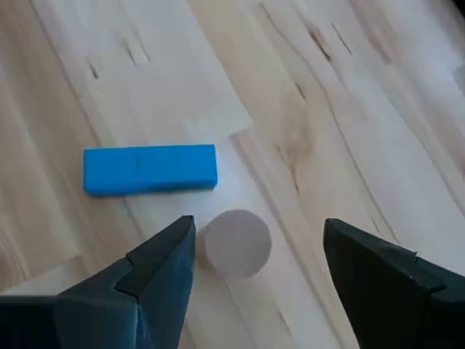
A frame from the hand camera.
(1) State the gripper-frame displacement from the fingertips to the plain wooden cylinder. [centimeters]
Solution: Estimate: 0.9 cm left, 1.9 cm down and 2.6 cm forward.
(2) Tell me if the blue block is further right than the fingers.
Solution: no
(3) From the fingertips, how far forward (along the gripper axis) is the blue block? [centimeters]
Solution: Roughly 7.7 cm ahead of the tips.
